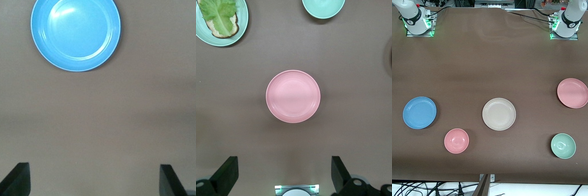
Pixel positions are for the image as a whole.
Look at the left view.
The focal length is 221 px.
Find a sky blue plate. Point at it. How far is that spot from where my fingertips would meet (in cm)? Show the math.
Where the fingertips would meet: pixel (96, 169), depth: about 16.4 cm
Sky blue plate: pixel (76, 24), depth: about 49.9 cm
Forward = object depth - fingertip depth = 49.9 - 16.4 = 33.5 cm
Right of the fingertips: about -6.9 cm
Down from the fingertips: about -20.6 cm
Total distance = sqrt(forward^2 + right^2 + down^2) = sqrt(33.5^2 + (-6.9)^2 + (-20.6)^2) = 39.9 cm
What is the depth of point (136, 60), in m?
0.525
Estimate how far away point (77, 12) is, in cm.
49.3
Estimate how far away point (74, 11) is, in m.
0.492
